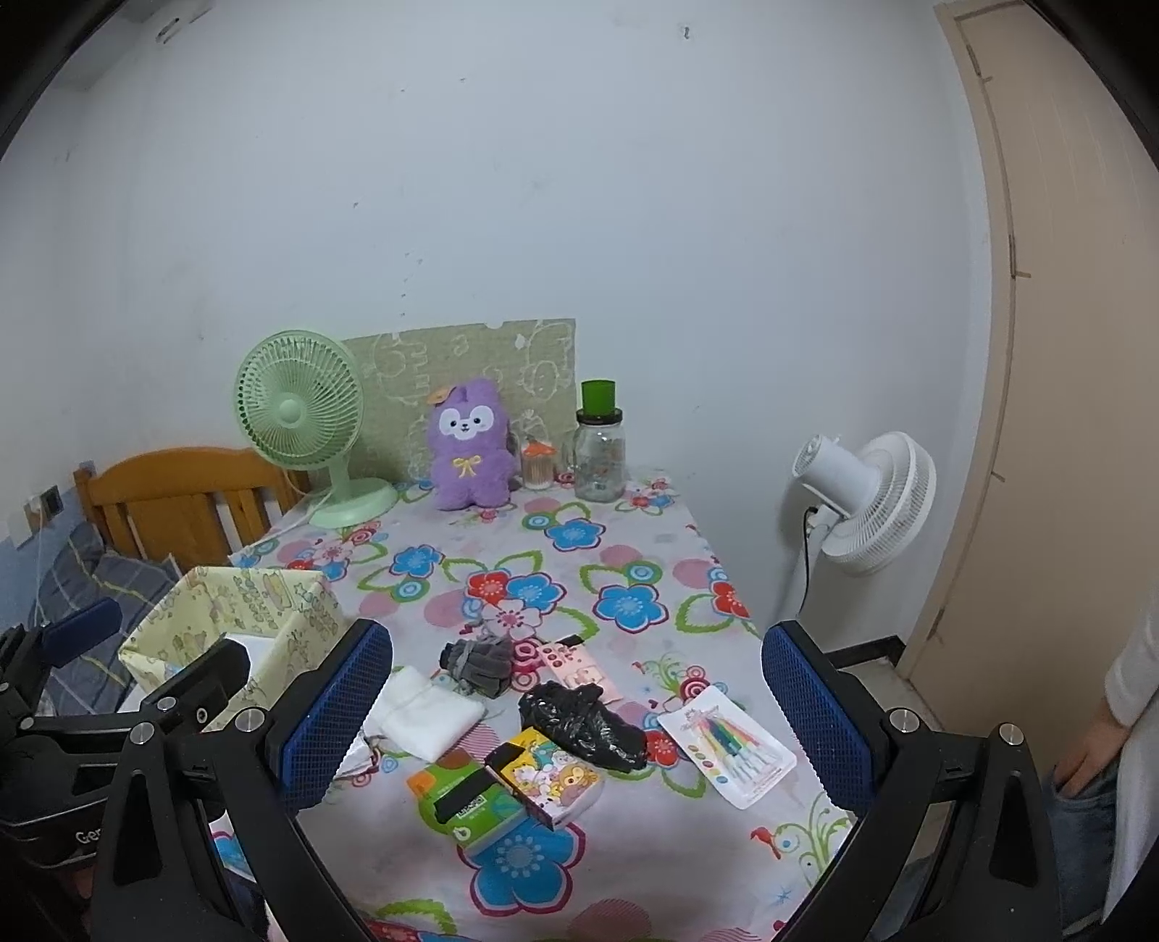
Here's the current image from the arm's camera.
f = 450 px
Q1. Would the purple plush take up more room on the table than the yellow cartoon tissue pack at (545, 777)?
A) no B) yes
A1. B

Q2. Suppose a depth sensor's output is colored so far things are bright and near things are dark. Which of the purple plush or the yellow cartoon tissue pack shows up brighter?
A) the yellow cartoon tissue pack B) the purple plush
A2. B

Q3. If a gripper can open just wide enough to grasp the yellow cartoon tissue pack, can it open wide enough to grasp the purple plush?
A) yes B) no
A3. B

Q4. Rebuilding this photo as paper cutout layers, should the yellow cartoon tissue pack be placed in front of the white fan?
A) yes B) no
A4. A

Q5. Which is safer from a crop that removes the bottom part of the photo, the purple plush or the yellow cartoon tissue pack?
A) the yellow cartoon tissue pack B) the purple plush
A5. B

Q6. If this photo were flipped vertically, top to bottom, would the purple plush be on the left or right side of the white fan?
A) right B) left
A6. B

